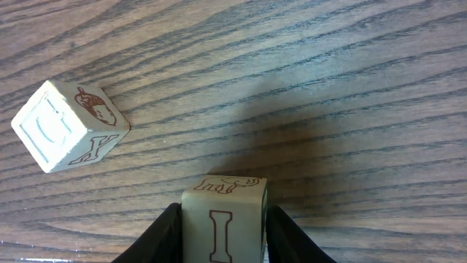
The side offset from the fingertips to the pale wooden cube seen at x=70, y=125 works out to 7 centimeters left.
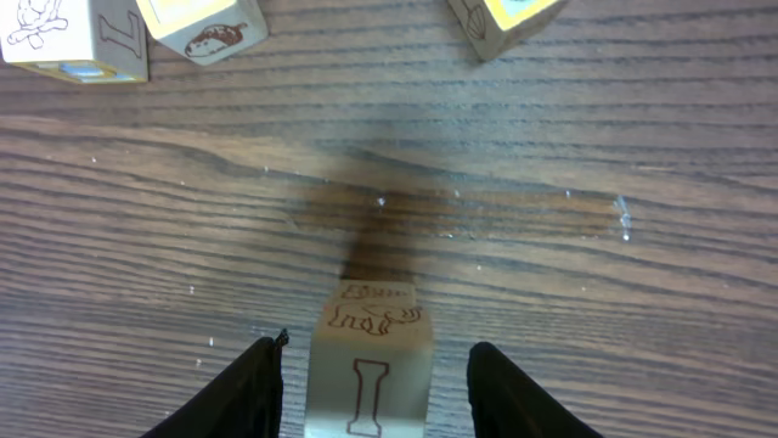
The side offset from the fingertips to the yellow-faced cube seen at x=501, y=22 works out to 3 centimeters right.
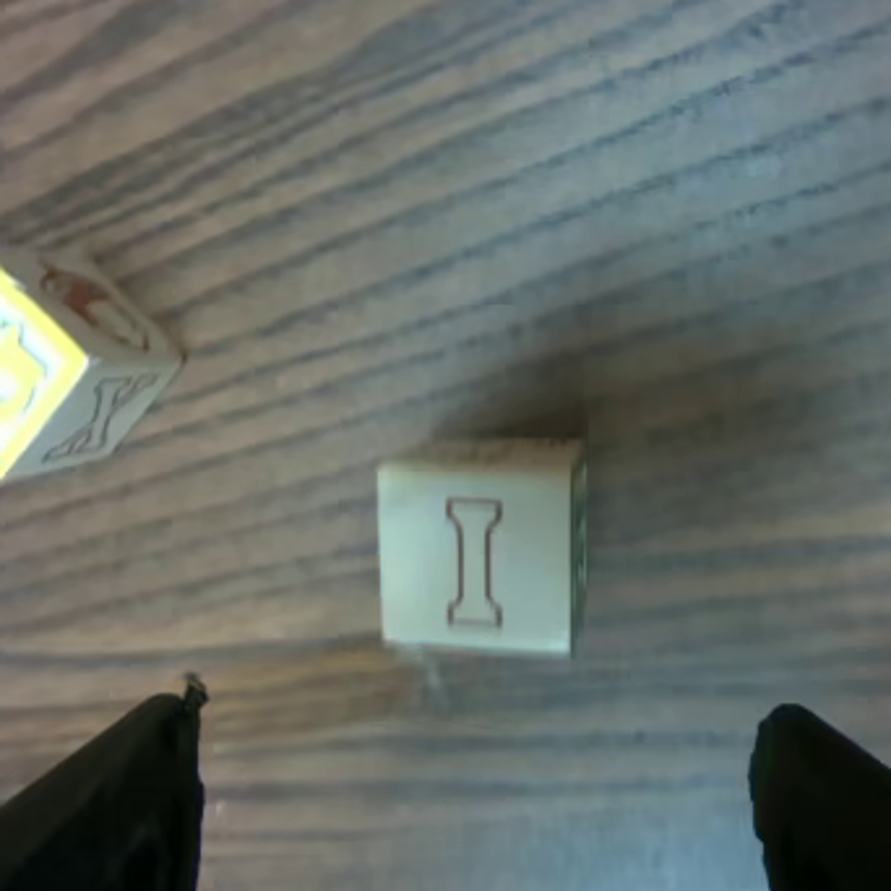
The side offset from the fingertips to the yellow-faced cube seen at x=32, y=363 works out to 8 centimeters left.
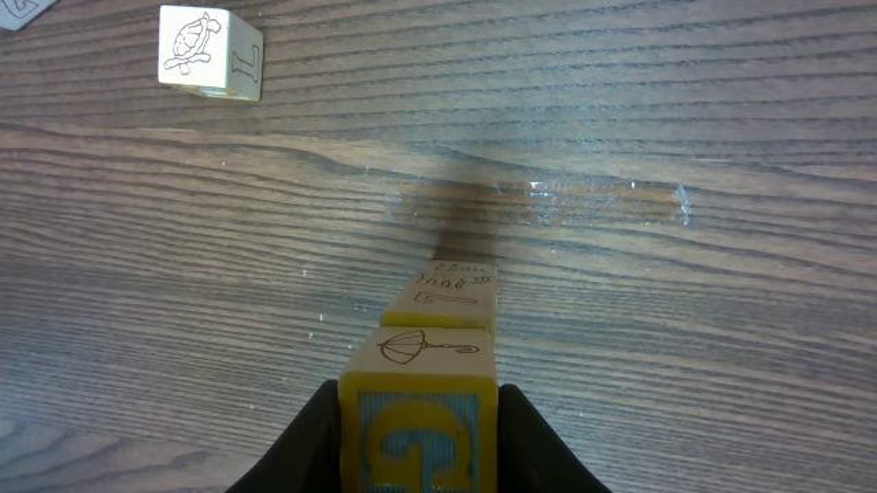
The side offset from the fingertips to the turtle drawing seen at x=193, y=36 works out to 10 centimeters left.
